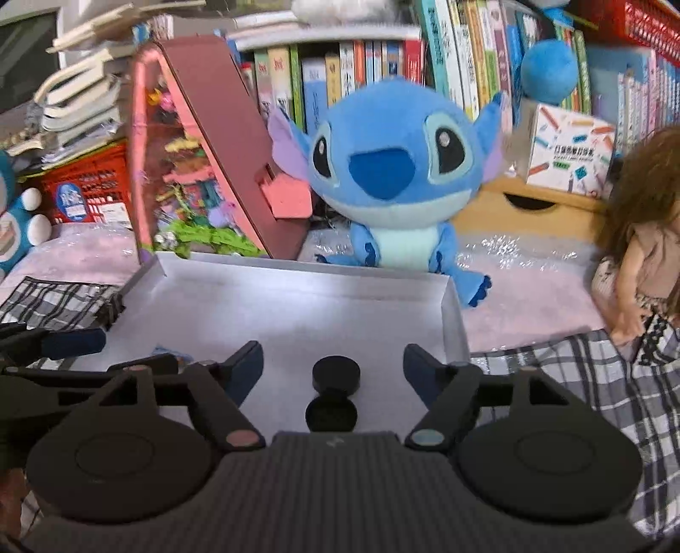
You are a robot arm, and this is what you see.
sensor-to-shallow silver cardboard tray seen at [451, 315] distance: 24 cm
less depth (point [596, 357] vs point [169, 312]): point [596, 357]
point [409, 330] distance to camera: 25 cm
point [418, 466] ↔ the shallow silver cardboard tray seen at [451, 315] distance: 20 cm
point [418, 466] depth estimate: 5 cm
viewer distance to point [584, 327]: 24 cm
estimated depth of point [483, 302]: 27 cm
